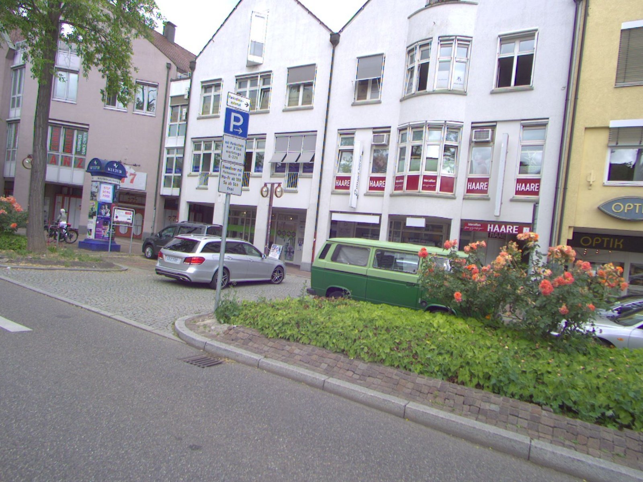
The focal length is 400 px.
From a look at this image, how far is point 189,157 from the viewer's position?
24895mm

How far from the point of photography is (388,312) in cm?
645

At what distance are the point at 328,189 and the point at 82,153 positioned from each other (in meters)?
18.5

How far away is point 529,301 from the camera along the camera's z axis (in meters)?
5.01

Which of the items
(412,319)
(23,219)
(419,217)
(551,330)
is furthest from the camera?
(419,217)

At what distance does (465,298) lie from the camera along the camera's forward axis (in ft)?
19.5

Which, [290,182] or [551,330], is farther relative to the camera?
[290,182]

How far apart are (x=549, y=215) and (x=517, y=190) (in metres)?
1.51

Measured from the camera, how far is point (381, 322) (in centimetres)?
568

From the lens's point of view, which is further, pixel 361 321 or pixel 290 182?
pixel 290 182

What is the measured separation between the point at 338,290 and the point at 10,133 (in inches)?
1167

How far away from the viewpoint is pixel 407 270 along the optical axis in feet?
34.8

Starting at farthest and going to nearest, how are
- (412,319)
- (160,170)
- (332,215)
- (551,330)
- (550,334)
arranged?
(160,170) > (332,215) > (412,319) > (550,334) > (551,330)

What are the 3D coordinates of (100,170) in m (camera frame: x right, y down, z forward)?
(-10.13, -3.11, 18.17)

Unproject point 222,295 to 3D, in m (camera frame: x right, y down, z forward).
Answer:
(-2.67, 1.42, 10.62)

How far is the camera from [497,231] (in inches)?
625

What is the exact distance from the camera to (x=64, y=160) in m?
26.8

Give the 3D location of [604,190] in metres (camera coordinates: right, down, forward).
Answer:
(10.04, -1.71, 14.24)

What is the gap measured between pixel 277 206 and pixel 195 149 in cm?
796

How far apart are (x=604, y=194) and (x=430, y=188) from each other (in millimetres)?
6083

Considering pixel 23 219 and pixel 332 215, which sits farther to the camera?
pixel 332 215

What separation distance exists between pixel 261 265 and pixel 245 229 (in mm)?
12823

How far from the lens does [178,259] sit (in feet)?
36.6
